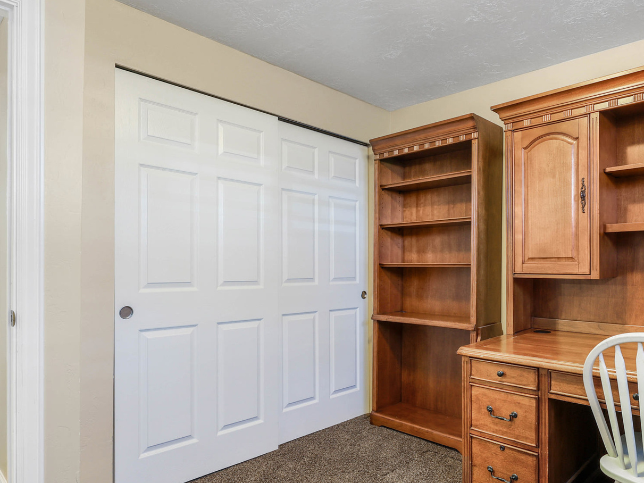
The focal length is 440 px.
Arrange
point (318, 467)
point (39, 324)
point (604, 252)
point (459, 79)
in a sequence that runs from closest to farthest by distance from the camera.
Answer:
point (39, 324) → point (604, 252) → point (318, 467) → point (459, 79)

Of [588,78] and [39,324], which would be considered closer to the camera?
[39,324]

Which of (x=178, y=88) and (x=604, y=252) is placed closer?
(x=604, y=252)

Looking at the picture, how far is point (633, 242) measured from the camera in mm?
2224

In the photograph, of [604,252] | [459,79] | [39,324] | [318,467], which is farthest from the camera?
[459,79]

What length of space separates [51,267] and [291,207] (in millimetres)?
1504

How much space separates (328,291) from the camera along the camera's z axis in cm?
321

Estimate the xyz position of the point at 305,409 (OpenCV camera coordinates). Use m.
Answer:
(-0.10, 1.17, 3.00)

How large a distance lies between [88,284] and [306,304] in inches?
52.6

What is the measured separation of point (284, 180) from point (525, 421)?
6.63ft

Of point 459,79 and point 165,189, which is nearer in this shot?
point 165,189

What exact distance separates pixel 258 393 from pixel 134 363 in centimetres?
76

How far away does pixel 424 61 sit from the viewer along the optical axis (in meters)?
2.78

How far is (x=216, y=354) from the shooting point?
2573mm

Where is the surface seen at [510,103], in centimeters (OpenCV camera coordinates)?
(104, -74, 239)

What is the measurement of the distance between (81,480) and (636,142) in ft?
10.6

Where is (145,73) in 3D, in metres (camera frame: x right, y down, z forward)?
(-0.86, -0.83, 2.45)

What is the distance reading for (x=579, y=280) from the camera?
7.90ft

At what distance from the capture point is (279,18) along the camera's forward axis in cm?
240

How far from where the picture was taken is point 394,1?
7.13 feet

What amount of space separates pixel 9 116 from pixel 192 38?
1090 millimetres

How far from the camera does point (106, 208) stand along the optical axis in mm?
2263

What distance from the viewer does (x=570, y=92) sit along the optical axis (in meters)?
2.19
